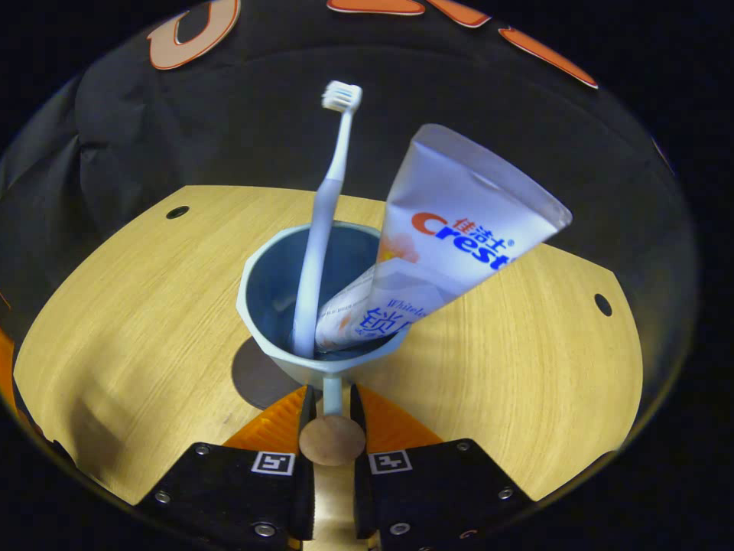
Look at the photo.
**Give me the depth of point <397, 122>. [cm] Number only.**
28.8

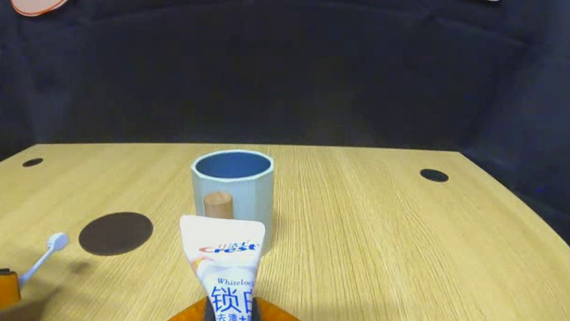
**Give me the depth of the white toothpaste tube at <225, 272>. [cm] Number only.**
13.6

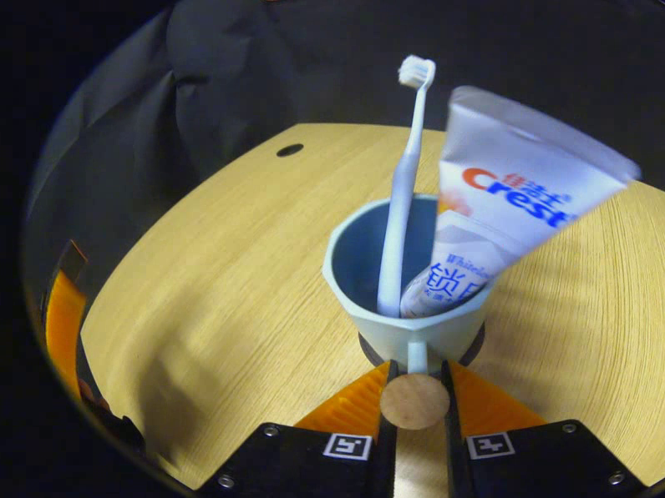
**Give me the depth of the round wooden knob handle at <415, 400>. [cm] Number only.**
8.0

